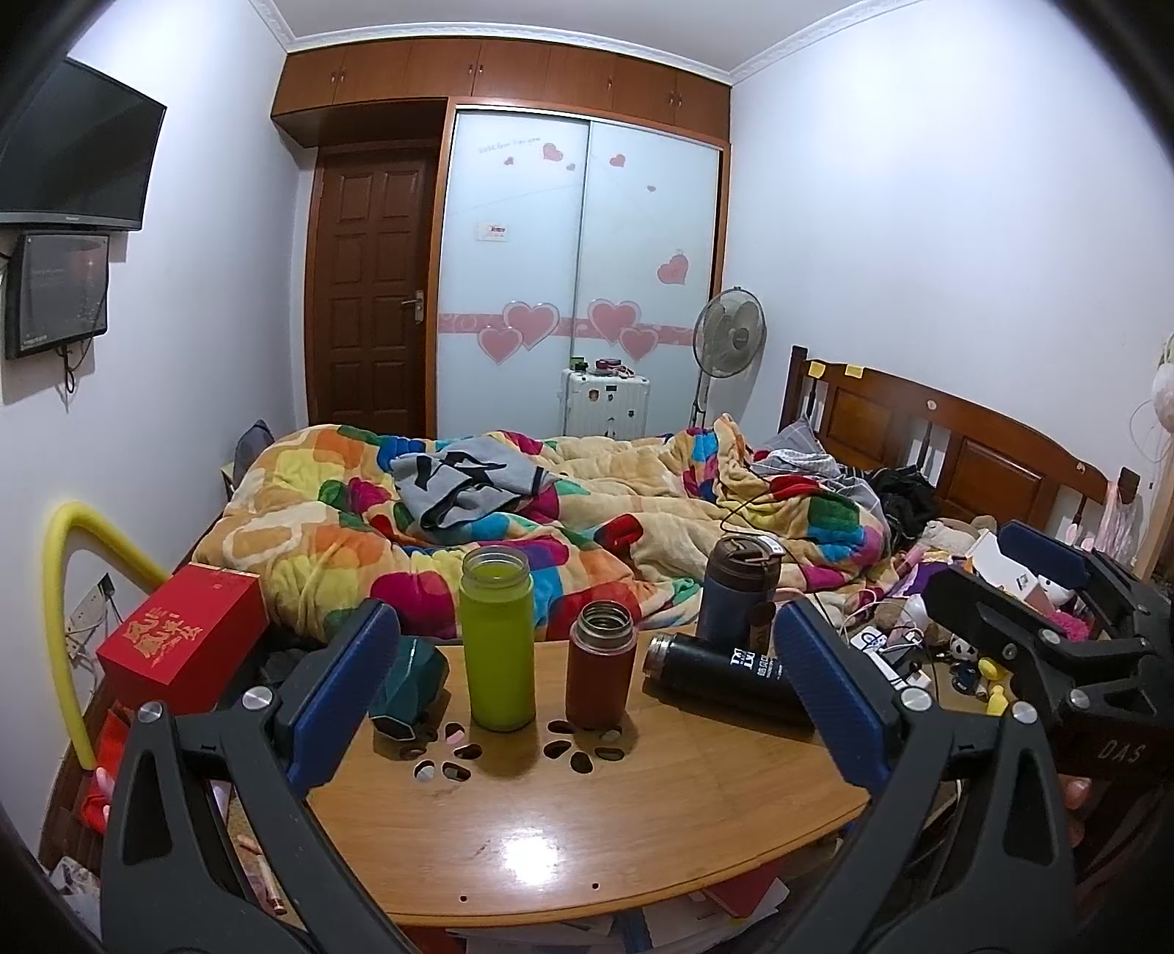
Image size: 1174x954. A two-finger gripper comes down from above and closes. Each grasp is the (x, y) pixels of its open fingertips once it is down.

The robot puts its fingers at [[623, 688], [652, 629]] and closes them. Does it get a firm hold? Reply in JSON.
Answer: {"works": false, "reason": "slips"}

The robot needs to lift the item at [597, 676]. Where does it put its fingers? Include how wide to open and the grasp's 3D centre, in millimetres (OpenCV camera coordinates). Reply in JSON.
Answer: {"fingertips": [[558, 639], [646, 650]], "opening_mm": 78, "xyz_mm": [14, 151, 379]}

